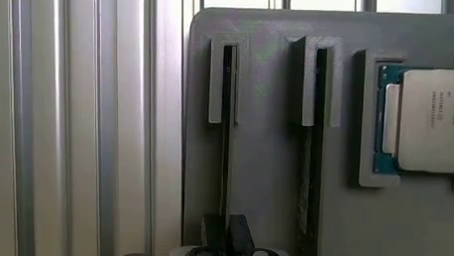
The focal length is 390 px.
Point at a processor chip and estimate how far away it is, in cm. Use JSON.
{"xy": [445, 120], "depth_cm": 15.8}
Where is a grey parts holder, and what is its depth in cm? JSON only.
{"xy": [324, 78], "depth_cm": 14.9}
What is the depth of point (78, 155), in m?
0.184
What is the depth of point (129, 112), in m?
0.183
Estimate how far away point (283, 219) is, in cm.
17.6
